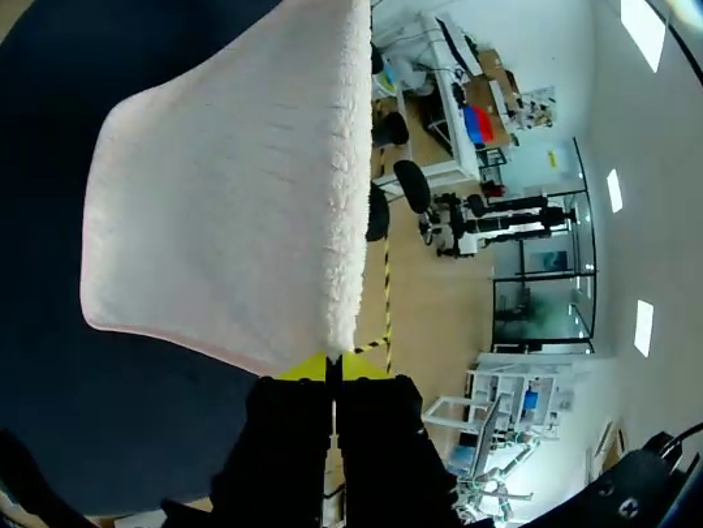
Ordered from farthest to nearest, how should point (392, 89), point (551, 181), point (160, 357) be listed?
point (551, 181) → point (392, 89) → point (160, 357)

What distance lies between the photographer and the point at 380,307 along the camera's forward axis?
1983 mm

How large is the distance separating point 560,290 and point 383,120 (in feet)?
13.805

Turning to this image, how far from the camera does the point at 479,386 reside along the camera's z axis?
339.8 cm

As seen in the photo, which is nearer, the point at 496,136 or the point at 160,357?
the point at 160,357

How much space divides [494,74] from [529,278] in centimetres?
341.2

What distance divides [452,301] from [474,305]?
909mm

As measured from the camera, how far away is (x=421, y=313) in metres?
2.442

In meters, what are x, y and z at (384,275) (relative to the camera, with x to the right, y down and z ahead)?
(0.248, 0.087, 2.038)

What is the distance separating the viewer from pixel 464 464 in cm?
294.2

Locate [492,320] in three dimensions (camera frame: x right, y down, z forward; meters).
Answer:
(2.654, 1.055, 4.589)

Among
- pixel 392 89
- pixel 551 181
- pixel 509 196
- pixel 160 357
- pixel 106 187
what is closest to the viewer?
pixel 106 187

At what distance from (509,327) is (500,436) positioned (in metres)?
2.089

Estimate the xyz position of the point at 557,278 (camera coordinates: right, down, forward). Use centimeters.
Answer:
(356.8, 27.1, 374.7)

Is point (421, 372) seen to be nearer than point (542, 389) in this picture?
Yes

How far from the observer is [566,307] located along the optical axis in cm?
362.2

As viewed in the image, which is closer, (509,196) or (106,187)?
(106,187)

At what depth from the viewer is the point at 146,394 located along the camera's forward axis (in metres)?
0.282

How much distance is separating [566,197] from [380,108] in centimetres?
385.4

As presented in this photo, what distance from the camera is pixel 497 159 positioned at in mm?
3431

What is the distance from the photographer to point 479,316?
389.7 centimetres

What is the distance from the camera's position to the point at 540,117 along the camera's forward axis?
9.771 feet

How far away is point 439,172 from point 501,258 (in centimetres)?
371.2
